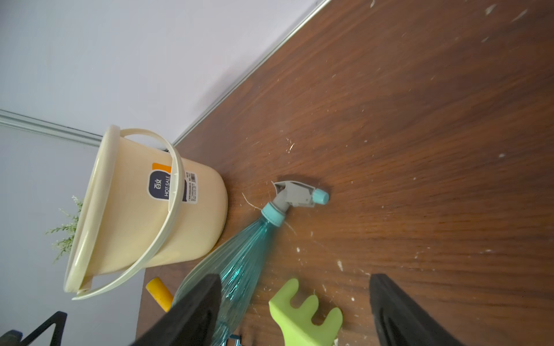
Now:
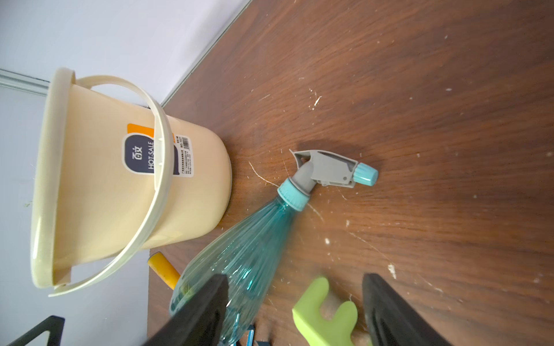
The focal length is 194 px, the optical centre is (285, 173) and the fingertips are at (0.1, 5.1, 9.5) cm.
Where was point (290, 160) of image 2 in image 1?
[273, 189]
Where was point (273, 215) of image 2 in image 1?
[257, 229]
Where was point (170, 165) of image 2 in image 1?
[180, 193]
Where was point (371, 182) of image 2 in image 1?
[324, 202]
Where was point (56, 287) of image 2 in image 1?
[79, 291]
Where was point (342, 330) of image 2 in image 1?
[306, 315]
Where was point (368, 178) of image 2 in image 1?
[321, 198]
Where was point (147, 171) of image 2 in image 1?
[163, 198]
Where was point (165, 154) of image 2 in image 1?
[178, 185]
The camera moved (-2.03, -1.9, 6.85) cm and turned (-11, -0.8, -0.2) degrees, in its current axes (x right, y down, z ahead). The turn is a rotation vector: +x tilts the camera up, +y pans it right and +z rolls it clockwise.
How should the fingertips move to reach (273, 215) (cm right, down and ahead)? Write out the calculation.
Match in image 1: (257, 229)
Lens distortion: small
With the camera's turn undone = (257, 229) rotated by (11, 0.8, 0.2) degrees = (261, 190)
Shift in y = 190 − 215 = -25 px
Pixels from centre = 190 − 173 = 17 px
Depth = (focal length × move down − pixels from centre × move ahead) ÷ shift = (194 × (-1.9) − 17 × 6.85) ÷ (-25) = (-368.6 − 116.45) ÷ (-25) = -485.05 ÷ (-25) = 19.4 cm
Right of the camera ≈ -1.2 cm
Down from the camera ≈ 3.9 cm
Offset = (right, down, depth) − fingertips = (-1.2, 3.9, 19.4) − (0.1, 5.1, 9.5) = (-1.3, -1.2, 9.9) cm
Between the fingers? no
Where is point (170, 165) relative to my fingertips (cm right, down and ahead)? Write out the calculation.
Match in image 1: (180, 193)
Lens distortion: small
With the camera's turn undone = (180, 193) rotated by (11, 0.8, 0.2) degrees = (184, 155)
Shift in x = 184 − 170 = 14 px
Pixels from centre = 184 − 285 = -101 px
Depth = (focal length × move right − pixels from centre × move ahead) ÷ shift = (194 × (-2.03) − (-101) × 6.85) ÷ 14 = (-393.82 − (-691.85)) ÷ 14 = 298.03 ÷ 14 = 21.3 cm
Right of the camera ≈ -12.8 cm
Down from the camera ≈ -0.9 cm
Offset = (right, down, depth) − fingertips = (-12.8, -0.9, 21.3) − (0.1, 5.1, 9.5) = (-12.9, -6.0, 11.8) cm
Between the fingers? no
